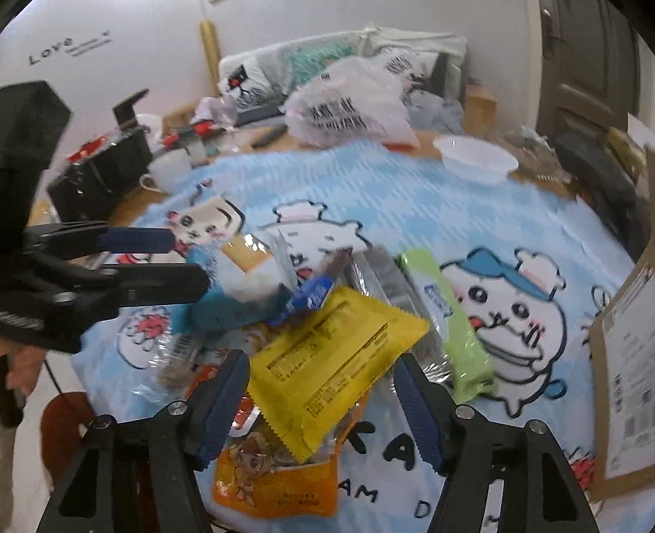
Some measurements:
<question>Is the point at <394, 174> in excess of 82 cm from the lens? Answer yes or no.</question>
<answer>No</answer>
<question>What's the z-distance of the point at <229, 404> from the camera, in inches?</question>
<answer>3.4 in</answer>
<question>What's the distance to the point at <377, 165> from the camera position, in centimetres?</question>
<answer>40.7 cm</answer>
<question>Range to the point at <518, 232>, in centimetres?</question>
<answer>26.5 cm</answer>
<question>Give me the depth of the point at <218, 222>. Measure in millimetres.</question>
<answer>333 mm</answer>
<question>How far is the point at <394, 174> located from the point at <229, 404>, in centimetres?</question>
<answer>37.5 cm</answer>
